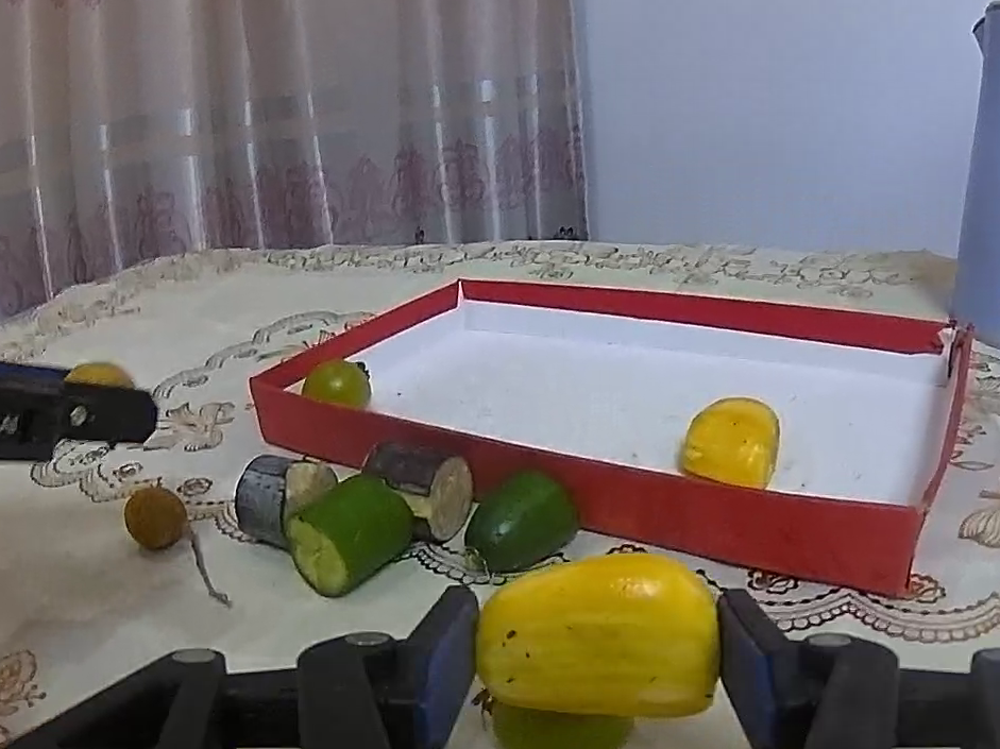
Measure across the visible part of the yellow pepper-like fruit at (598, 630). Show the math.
Physical size ≈ 2.8 cm
Endpoints: (598, 556), (598, 715)
Size in the image = 715 - 556 = 159 px
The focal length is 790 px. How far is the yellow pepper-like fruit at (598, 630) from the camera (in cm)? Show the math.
Depth = focal length × physical size / size in the image = 790 × 2.8 / 159 = 13.9 cm
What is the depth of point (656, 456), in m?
0.347
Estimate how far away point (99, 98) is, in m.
0.867
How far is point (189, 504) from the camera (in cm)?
32.6
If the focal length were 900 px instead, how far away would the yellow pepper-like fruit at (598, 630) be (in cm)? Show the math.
Depth = focal length × physical size / size in the image = 900 × 2.8 / 159 = 15.8 cm
